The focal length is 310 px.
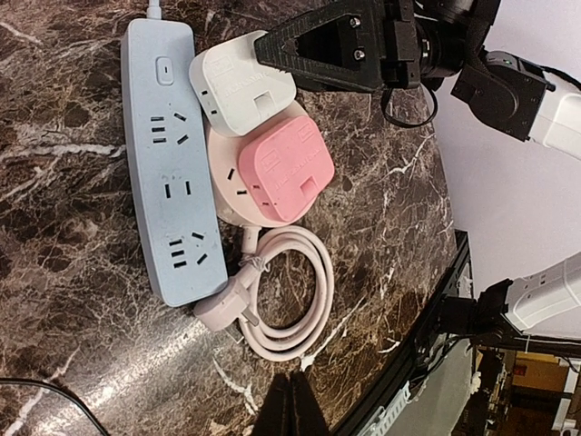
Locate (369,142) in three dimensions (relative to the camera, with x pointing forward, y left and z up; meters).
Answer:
(0.341, -0.100, 0.088)

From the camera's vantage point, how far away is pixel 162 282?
15.9 centimetres

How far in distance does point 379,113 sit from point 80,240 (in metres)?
0.35

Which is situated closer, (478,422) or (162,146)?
(162,146)

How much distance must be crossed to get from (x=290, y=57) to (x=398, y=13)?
0.08 metres

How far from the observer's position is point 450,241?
518 mm

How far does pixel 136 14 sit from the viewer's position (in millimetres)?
169

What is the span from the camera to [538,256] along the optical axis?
0.50 m

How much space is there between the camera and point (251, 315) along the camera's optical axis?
0.21 m

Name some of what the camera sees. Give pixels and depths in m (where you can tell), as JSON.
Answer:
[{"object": "pink plug", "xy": [290, 167], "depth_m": 0.198}, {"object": "long blue power strip", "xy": [173, 163], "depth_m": 0.165}, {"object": "round pink socket", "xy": [227, 195], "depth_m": 0.189}, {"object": "white plug", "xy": [240, 86], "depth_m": 0.168}, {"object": "pink cord", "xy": [296, 300]}]

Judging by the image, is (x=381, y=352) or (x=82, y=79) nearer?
(x=82, y=79)

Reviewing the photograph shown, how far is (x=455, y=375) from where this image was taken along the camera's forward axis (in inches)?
22.88

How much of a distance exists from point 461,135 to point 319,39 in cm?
45.3

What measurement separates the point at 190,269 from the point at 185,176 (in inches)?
2.07

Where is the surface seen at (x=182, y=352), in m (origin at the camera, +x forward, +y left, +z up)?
(0.192, 0.068, -0.092)

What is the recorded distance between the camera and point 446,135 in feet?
1.77

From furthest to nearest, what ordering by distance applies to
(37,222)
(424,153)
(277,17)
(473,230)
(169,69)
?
(473,230), (424,153), (277,17), (169,69), (37,222)

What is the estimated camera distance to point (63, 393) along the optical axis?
0.13 metres
